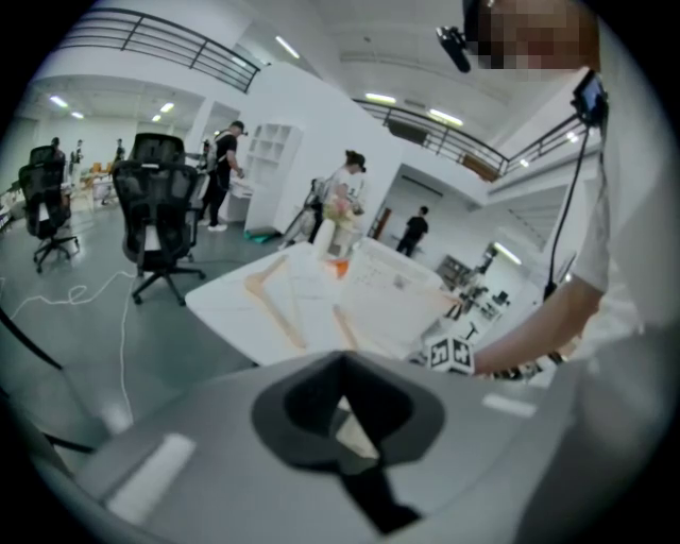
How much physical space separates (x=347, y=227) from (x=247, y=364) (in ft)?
5.79

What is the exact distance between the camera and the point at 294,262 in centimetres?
67.7

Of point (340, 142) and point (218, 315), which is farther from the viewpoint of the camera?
point (340, 142)

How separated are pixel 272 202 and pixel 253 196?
1.290 feet

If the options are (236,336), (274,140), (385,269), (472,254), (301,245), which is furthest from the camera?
(472,254)

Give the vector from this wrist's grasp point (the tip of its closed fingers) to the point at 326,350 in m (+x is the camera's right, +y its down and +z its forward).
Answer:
(-0.046, 0.142, 0.268)

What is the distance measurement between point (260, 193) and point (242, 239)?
0.77 metres

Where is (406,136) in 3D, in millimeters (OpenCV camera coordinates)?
(1481, -3134, 2871)

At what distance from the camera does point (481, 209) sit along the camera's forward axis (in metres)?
3.25

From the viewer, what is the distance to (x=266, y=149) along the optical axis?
7.362 ft

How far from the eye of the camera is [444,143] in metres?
2.67

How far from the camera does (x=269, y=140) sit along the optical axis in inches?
83.67

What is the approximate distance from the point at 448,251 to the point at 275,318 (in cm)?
471.4

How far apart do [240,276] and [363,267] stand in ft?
1.27

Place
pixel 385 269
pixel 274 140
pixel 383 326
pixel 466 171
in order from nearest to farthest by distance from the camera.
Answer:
pixel 385 269 < pixel 383 326 < pixel 274 140 < pixel 466 171

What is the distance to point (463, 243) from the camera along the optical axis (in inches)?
145.00

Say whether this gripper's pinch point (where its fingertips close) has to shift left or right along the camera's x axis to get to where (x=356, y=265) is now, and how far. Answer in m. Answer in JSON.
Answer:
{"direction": "right", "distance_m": 0.034}

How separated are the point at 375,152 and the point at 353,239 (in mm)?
1284

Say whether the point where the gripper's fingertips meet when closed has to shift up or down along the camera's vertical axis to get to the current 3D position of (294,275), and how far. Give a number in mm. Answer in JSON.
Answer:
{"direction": "up", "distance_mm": 41}

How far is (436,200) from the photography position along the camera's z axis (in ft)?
11.83

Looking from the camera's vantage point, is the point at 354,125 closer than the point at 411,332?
No

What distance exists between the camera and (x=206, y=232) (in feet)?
6.26

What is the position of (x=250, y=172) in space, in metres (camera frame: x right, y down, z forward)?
(-1.707, -1.863, 2.455)

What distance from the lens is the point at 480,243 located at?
11.539ft

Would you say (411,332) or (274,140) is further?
(274,140)

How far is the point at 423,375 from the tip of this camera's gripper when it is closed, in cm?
5.6

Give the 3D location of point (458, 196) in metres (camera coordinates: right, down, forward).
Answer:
(3.021, -1.988, 3.378)
